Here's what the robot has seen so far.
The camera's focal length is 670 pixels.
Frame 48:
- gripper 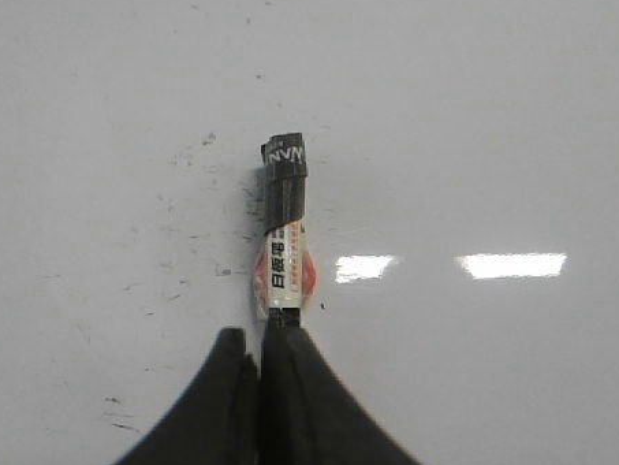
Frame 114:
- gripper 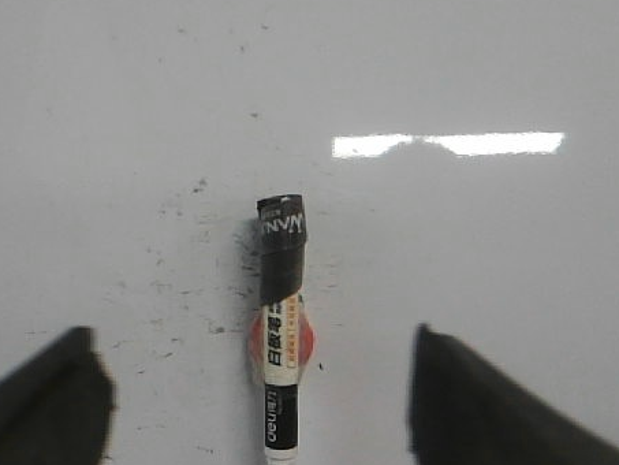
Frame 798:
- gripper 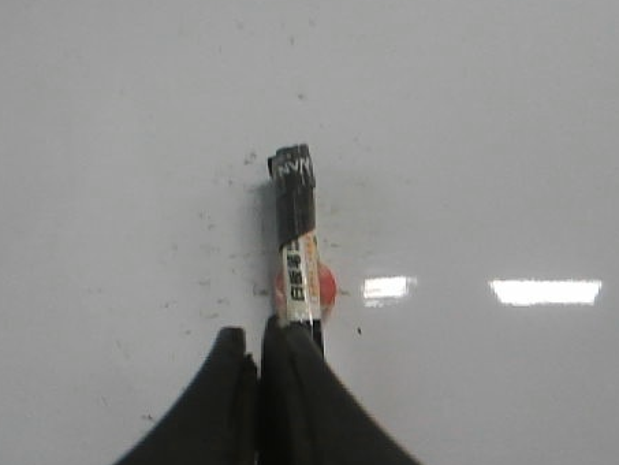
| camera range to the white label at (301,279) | 30.3 cm |
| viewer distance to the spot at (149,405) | 32.3 cm |
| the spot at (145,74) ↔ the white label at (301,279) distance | 13.7 cm |
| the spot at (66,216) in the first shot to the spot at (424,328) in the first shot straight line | 18.4 cm |
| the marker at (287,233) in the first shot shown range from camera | 30.3 cm |
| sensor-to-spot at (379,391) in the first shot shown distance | 32.5 cm |
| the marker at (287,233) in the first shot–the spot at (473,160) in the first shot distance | 10.3 cm |
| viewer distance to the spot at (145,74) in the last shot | 34.3 cm |
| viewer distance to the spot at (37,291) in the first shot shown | 32.2 cm |
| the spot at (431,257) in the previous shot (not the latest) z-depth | 31.3 cm |
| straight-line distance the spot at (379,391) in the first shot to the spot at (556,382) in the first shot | 8.3 cm |
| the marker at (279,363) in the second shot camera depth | 28.8 cm |
